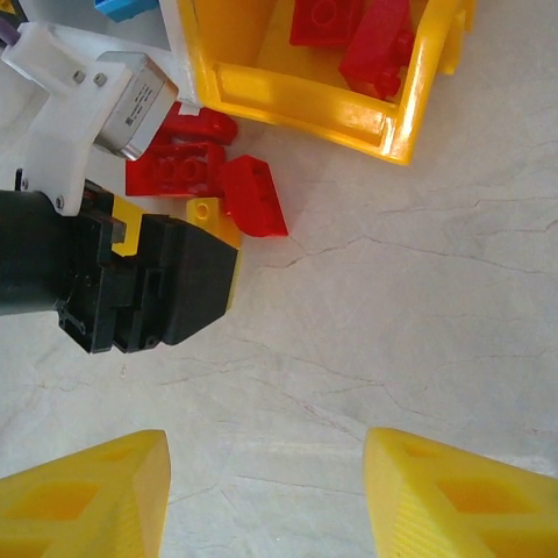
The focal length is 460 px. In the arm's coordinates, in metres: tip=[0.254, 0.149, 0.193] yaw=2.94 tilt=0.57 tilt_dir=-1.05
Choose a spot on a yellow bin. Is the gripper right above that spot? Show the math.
Yellow bin: pixel (298, 99)
Spot straight below the gripper: (389, 327)
Gap right in the picture ≈ -0.035 m
Gap up in the picture ≈ 0.118 m
Picture right, in the arm's axes = (cos(yaw), sin(yaw)) = (cos(2.94), sin(2.94)) = (-0.980, 0.200)
Picture up, in the arm's axes = (-sin(yaw), cos(yaw)) = (-0.200, -0.980)
Move = gap right * picture right + gap up * picture up = -0.035 * (-0.980, 0.200) + 0.118 * (-0.200, -0.980) = (0.011, -0.123) m
New position = tip + move = (0.254, 0.149) + (0.011, -0.123) = (0.265, 0.026) m
Length of the move = sqrt(0.011^2 + (-0.123)^2) = 0.123 m
Lined up (within 0.02 m)? 0.123 >= 0.02, so no
